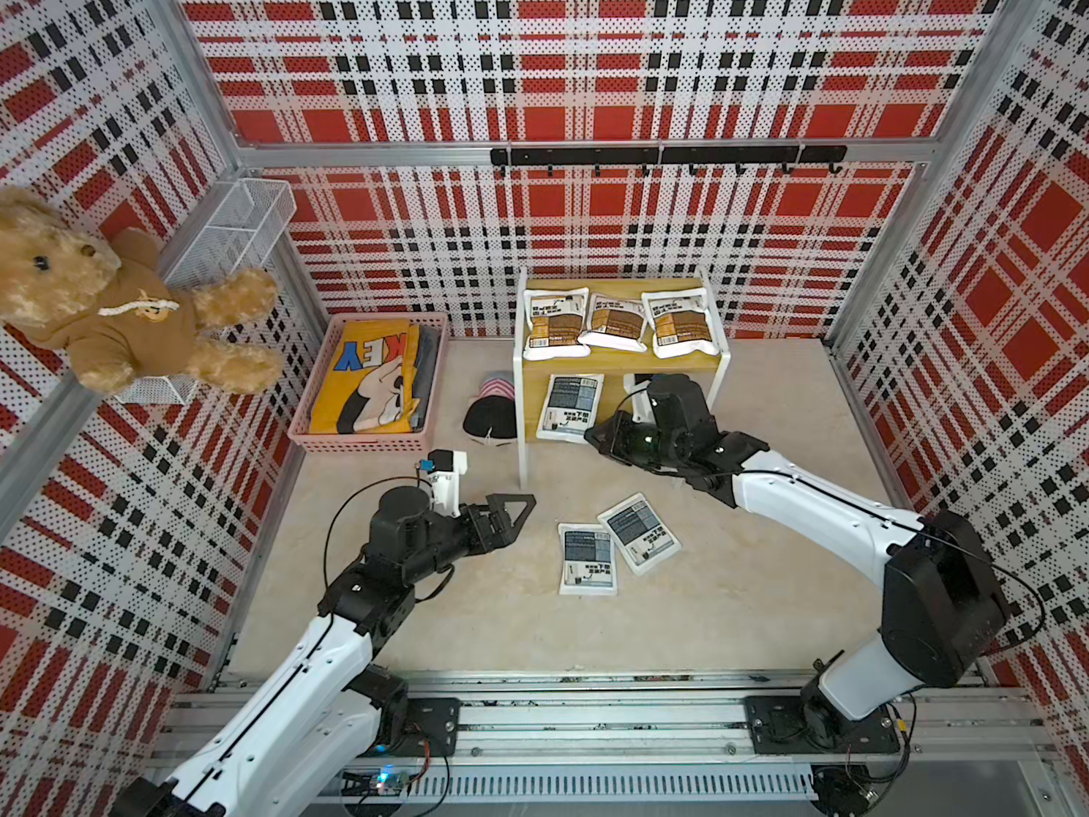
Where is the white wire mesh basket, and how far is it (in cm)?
(238, 219), 91.5 cm
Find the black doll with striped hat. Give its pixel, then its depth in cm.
(491, 419), 98.9 cm
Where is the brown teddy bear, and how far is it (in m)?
(109, 296), 0.547 m
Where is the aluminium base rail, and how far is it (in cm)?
(728, 747), 73.8 cm
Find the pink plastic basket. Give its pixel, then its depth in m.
(298, 430), 1.015 m
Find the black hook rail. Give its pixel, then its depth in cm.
(551, 159), 90.5 cm
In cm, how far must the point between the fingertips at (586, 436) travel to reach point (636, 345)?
17.8
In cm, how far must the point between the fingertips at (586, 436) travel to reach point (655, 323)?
20.6
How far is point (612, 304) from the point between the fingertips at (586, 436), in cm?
20.9
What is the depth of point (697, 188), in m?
0.999
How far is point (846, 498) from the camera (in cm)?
52.2
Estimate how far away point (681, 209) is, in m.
1.037
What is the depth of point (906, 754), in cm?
70.6
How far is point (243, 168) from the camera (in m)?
0.914
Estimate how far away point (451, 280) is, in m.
1.177
